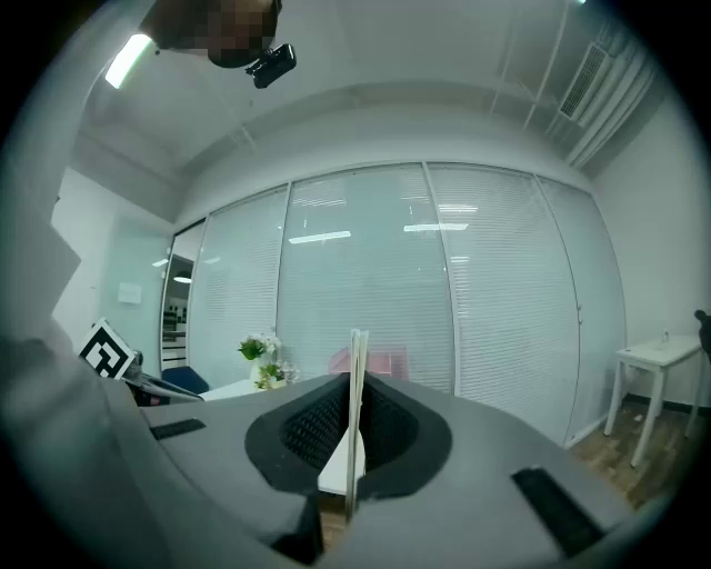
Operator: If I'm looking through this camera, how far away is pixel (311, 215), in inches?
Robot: roughly 46.8 inches
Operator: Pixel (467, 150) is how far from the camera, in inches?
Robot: roughly 43.1 inches
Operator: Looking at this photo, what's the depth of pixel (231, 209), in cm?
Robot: roughly 145.8 centimeters
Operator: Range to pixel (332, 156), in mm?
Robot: roughly 1316 millimeters
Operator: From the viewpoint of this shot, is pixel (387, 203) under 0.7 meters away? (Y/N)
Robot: N
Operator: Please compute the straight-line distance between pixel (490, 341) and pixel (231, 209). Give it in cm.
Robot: roughly 246.3 centimeters
